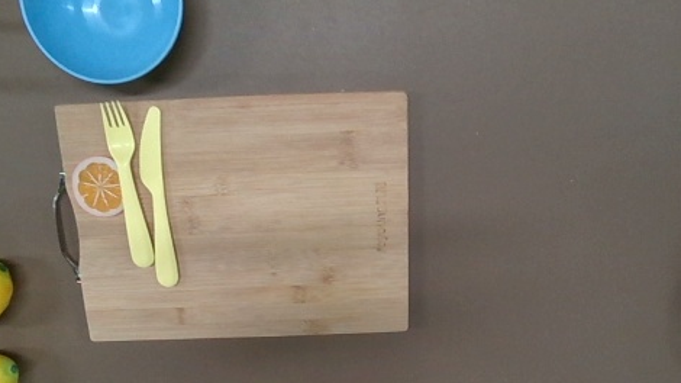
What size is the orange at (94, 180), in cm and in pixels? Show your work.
Actual size ≈ 5.5 cm
Opposite edges: (92, 157), (99, 214)
Size in the image = √((99 − 92)² + (214 − 157)²) = 57 px
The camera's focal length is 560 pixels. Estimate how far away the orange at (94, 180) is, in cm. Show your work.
Distance = focal length × actual size ÷ size in the image = 560 × 5.5 ÷ 57 = 54.0 cm
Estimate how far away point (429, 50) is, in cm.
51.9
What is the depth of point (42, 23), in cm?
47.5
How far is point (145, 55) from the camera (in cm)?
49.5
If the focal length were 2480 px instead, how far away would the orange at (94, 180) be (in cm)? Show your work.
Distance = focal length × actual size ÷ size in the image = 2480 × 5.5 ÷ 57 = 239.3 cm
